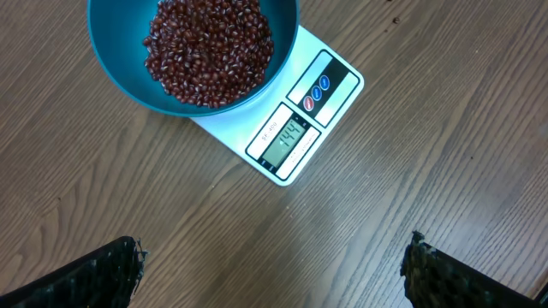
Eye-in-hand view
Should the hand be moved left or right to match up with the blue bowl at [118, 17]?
left

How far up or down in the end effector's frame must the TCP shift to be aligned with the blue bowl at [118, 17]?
up 7.4 centimeters

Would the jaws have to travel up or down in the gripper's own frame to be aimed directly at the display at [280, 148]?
down

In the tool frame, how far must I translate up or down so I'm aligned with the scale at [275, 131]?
down 3.7 centimeters

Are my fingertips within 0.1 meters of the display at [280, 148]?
no

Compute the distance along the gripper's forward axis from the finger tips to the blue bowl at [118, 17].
20.3 centimeters

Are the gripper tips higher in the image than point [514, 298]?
yes

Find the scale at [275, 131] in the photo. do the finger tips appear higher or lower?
lower

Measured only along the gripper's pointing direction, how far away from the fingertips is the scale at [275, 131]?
20.9 centimeters

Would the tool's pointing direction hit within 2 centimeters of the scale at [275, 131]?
no

